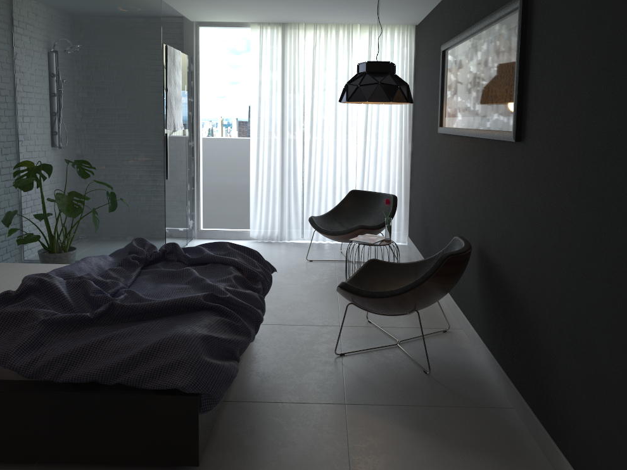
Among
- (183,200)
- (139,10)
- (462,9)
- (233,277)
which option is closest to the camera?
(233,277)

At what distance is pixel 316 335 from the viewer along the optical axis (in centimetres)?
380

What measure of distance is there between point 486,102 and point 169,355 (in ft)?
7.66

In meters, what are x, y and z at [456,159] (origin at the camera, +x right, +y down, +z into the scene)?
(1.07, -0.57, 4.15)

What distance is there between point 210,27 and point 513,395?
5081 mm

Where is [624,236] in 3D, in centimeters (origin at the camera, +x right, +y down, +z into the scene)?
(102, 0, 184)

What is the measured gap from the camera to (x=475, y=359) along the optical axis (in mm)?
3467

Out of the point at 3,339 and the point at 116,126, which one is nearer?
the point at 3,339

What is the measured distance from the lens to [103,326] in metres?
2.55

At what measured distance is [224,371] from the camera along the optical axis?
94.9 inches

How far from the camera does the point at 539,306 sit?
8.43 feet

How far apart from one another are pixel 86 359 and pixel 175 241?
350 centimetres

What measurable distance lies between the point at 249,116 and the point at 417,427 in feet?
14.8

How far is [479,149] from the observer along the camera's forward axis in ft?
11.6

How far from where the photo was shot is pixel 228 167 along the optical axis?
6536mm

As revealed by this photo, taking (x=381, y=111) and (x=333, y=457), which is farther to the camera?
(x=381, y=111)

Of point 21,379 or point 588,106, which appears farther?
point 21,379

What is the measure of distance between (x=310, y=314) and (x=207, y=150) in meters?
3.05

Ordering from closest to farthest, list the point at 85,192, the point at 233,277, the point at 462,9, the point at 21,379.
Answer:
the point at 21,379 < the point at 233,277 < the point at 462,9 < the point at 85,192

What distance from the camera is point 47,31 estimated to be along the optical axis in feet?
16.6

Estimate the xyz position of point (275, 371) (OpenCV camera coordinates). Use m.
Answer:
(-0.21, 0.77, 3.26)

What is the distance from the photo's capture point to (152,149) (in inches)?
207

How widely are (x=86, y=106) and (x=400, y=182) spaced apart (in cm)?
340
